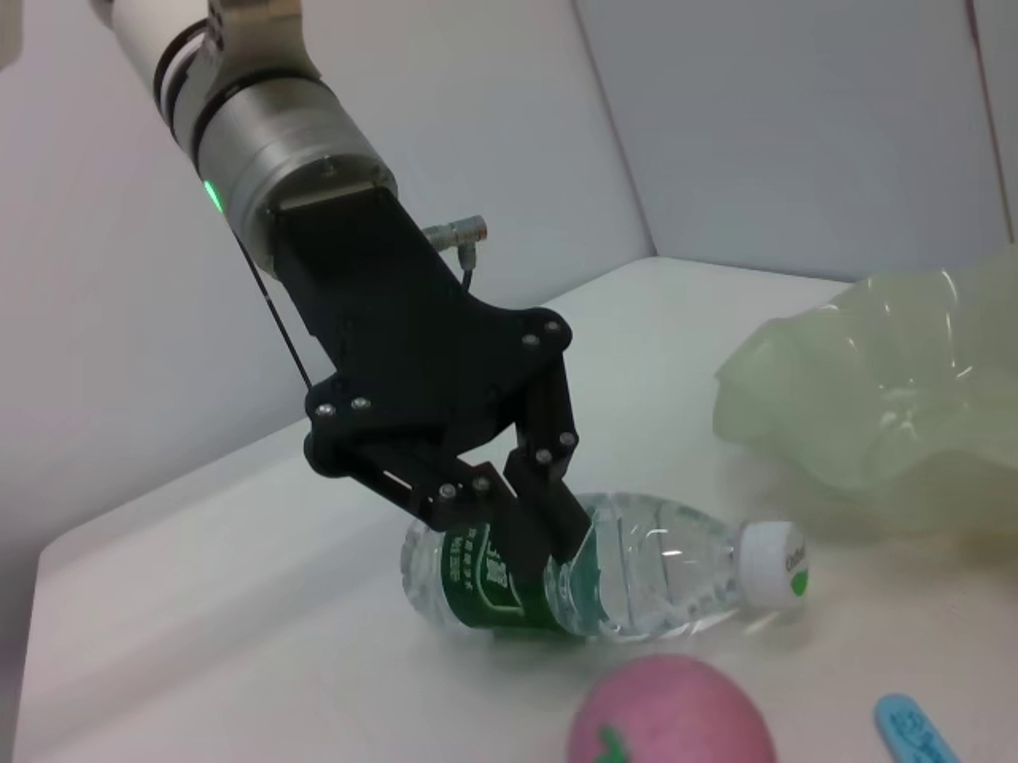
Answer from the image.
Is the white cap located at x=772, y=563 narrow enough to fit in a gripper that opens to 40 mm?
Yes.
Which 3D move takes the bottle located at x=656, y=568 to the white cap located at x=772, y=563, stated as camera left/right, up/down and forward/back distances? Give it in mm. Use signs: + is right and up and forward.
39, 7, -25
